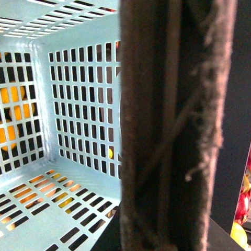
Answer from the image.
Distance between point (103,148) and point (106,148) please
In m, please.
Answer: 0.010
Say which is more distant from the camera: point (37,227) or point (48,146).
Answer: point (48,146)
Taking 0.77 m as the threshold, is point (103,148) beyond it from the camera?
Answer: no
How far is point (95,193) away from point (96,24) in m?
Answer: 0.223
